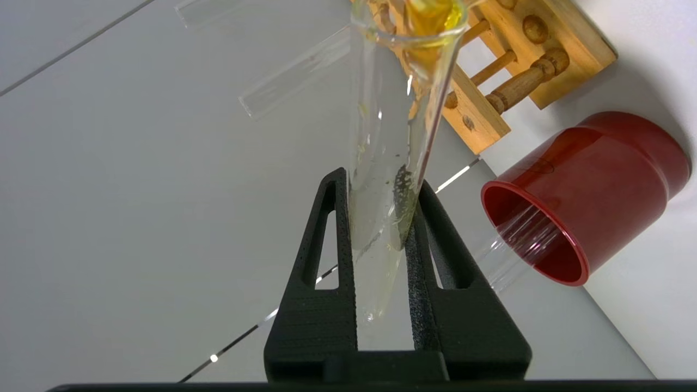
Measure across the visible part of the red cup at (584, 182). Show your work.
True span ≈ 7.5 cm
Endpoints: (547, 140), (633, 238)
Span in pixels = √((633 - 547)² + (238 - 140)²) = 130 px
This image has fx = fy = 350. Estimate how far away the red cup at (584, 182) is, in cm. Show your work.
Distance = focal length × true span / span in pixels = 350 × 7.5 / 130 = 20.2 cm
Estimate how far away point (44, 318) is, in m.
0.401
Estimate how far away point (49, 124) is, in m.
0.421
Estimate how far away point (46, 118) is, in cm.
42.2
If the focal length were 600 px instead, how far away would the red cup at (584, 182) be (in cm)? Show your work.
Distance = focal length × true span / span in pixels = 600 × 7.5 / 130 = 34.6 cm
